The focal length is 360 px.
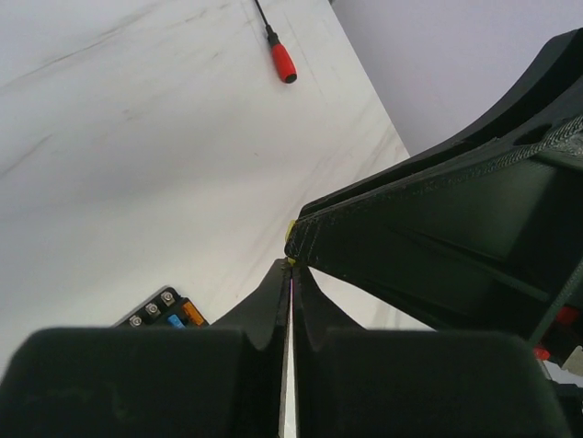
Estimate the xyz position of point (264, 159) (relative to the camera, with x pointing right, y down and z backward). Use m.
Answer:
(-0.032, -0.070, -0.429)

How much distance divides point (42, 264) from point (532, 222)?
0.290 m

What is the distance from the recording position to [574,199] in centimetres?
9.6

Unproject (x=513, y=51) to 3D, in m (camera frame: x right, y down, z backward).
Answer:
(0.356, -0.269, -0.571)

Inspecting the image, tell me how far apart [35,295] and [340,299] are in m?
0.291

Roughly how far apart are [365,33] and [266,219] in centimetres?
49.9

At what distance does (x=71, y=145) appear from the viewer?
0.296m

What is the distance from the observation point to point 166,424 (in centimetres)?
3.1

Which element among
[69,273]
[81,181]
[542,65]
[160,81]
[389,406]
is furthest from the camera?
[160,81]

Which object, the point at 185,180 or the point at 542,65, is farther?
the point at 185,180

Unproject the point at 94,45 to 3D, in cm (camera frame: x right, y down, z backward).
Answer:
(-19.1, -16.8, -34.6)

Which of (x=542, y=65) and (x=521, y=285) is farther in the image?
(x=542, y=65)

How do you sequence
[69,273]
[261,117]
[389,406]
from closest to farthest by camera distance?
1. [389,406]
2. [69,273]
3. [261,117]

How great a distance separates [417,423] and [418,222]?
87 millimetres

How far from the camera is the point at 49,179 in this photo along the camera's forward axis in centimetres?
27.6

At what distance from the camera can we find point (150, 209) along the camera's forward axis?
0.317 meters

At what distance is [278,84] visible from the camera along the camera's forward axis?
50.3 centimetres

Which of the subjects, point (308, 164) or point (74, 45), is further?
point (308, 164)

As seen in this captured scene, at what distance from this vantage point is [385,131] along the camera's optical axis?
2.113 feet

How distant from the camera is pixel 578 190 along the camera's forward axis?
0.315ft

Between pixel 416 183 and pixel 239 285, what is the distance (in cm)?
25.9

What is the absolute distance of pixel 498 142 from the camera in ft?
0.351

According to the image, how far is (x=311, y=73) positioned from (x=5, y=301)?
490mm
